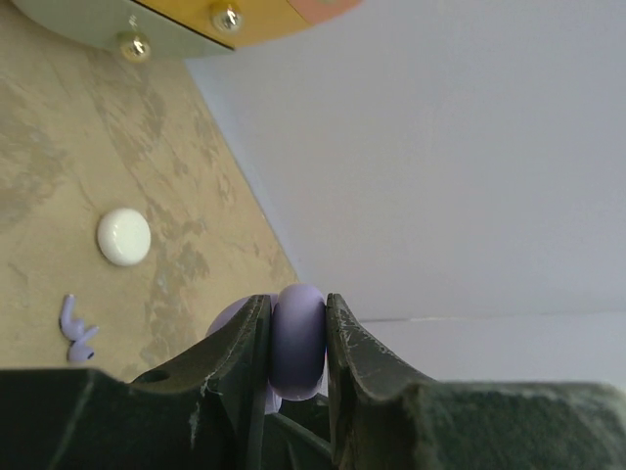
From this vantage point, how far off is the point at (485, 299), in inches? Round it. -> 34in
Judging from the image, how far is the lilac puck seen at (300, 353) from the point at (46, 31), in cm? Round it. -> 31cm
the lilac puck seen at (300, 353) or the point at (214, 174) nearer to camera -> the lilac puck seen at (300, 353)
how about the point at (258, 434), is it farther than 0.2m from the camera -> no
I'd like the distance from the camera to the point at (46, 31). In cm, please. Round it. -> 28cm
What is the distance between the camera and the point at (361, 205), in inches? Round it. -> 26in
